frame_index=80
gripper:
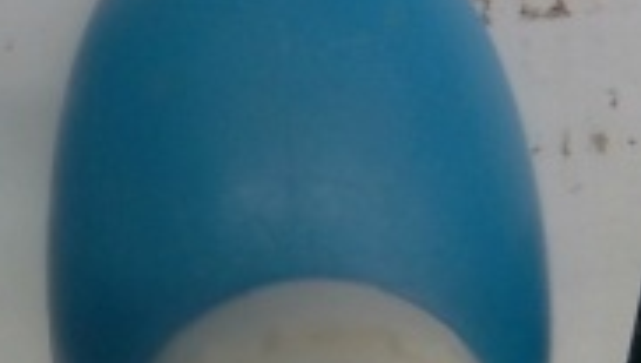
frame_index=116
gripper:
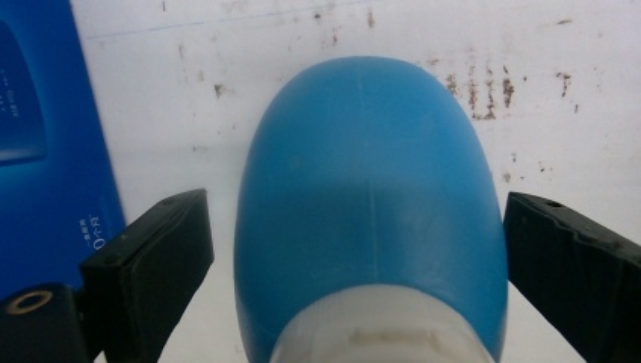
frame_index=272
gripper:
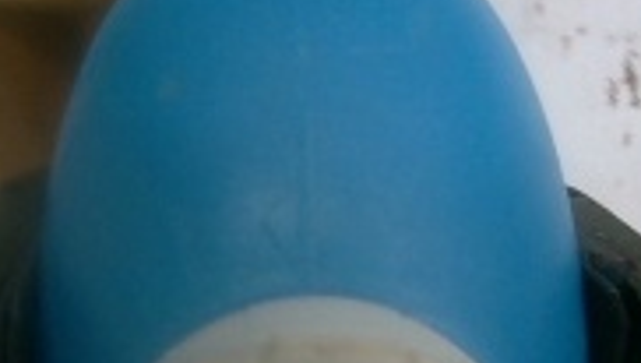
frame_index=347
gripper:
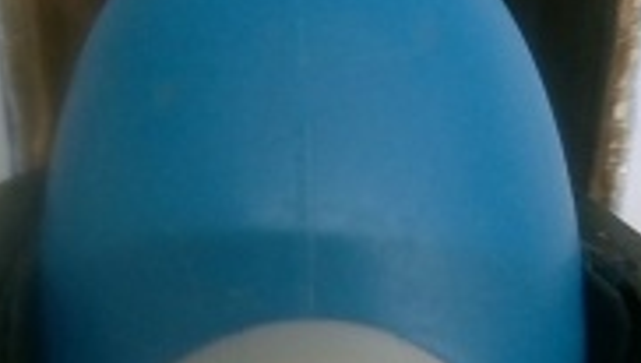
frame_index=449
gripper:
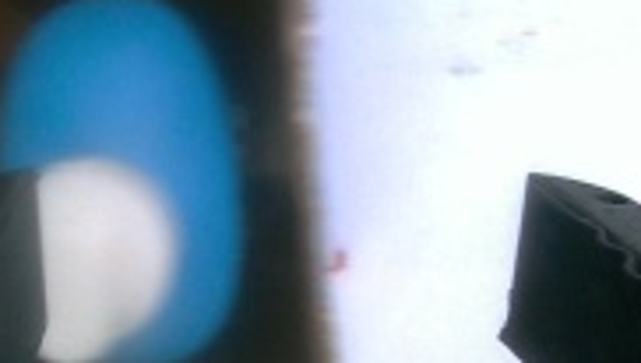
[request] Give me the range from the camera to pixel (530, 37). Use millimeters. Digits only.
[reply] 318
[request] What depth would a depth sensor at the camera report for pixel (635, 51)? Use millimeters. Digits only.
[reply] 321
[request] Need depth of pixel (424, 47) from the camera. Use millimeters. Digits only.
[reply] 317
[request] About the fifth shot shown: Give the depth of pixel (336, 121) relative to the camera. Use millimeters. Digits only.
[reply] 322
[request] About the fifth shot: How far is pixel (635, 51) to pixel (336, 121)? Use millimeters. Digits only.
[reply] 119
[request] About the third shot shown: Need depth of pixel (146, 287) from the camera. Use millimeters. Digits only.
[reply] 72
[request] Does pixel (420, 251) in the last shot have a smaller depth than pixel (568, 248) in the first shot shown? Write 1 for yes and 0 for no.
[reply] 0
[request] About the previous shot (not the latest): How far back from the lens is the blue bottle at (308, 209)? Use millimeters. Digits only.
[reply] 71
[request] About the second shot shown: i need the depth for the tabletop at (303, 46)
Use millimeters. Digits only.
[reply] 200
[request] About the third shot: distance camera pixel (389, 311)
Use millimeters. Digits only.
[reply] 71
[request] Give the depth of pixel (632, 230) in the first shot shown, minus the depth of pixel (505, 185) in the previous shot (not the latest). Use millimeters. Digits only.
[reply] 177
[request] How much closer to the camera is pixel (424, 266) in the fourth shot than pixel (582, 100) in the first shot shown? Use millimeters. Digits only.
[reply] 171
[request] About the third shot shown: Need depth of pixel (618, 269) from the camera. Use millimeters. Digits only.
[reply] 87
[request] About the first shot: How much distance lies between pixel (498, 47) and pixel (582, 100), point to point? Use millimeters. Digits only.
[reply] 31
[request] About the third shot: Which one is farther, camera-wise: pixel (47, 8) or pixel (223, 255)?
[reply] pixel (47, 8)
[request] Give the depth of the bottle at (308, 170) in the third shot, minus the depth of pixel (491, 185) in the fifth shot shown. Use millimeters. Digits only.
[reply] -256
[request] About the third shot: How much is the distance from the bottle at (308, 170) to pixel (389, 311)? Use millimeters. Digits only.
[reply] 15
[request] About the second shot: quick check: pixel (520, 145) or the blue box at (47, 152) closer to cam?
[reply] blue box at (47, 152)
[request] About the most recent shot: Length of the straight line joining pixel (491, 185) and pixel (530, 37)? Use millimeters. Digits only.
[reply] 61
